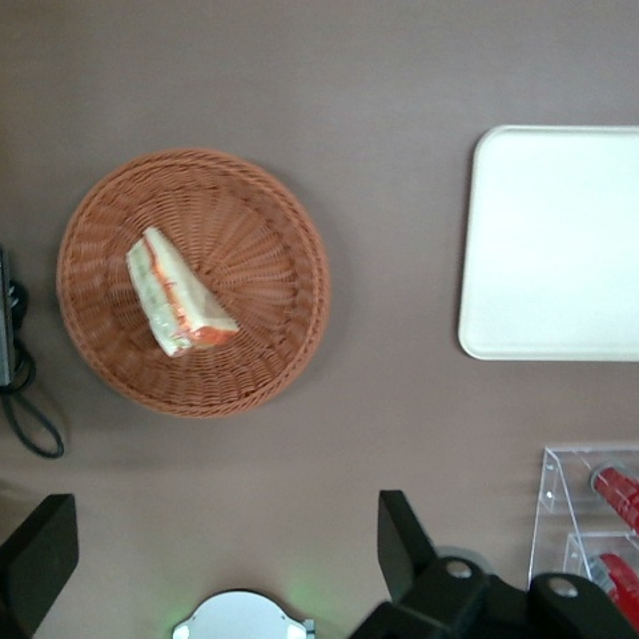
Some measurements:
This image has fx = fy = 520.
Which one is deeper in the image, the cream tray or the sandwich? The cream tray
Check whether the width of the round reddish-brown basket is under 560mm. Yes
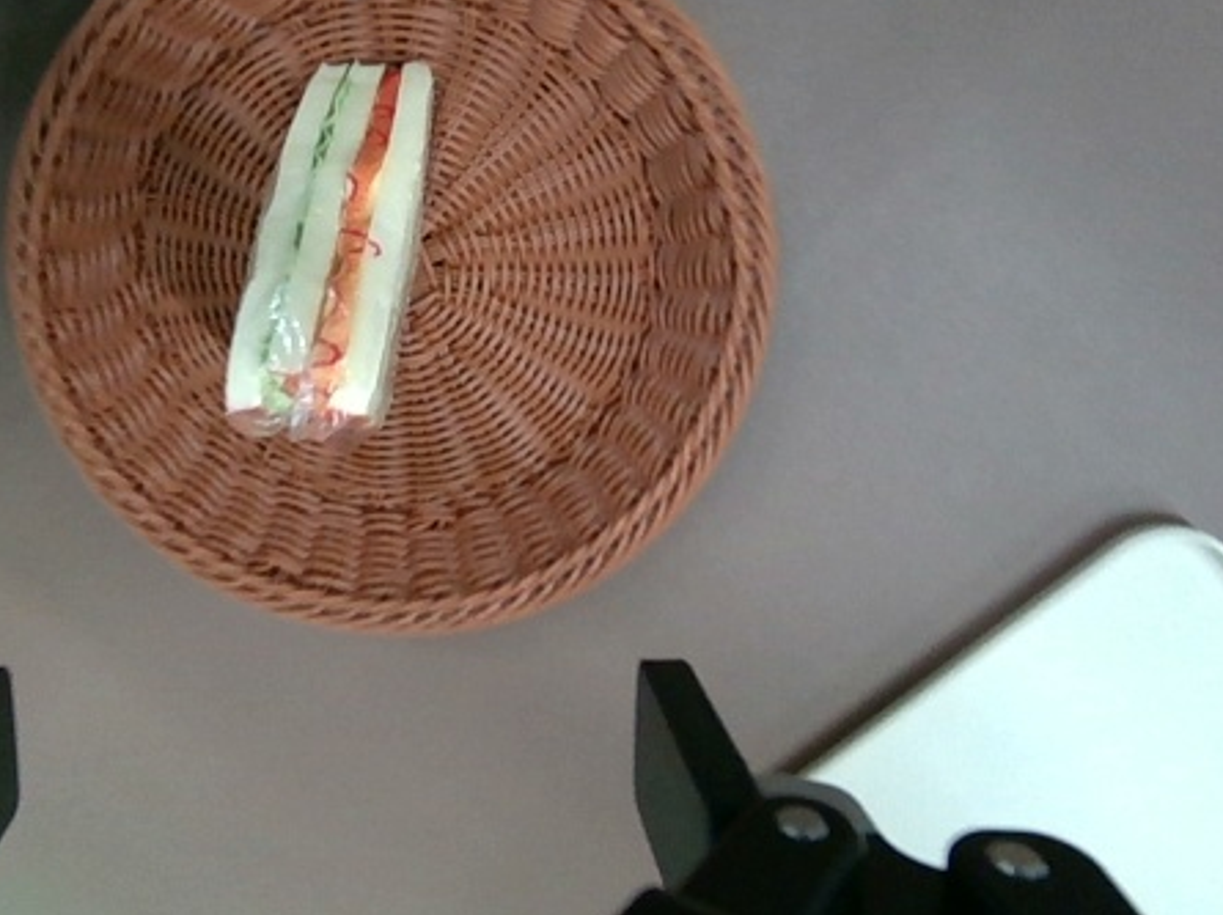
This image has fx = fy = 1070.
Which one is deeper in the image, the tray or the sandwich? The tray
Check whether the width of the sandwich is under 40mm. No
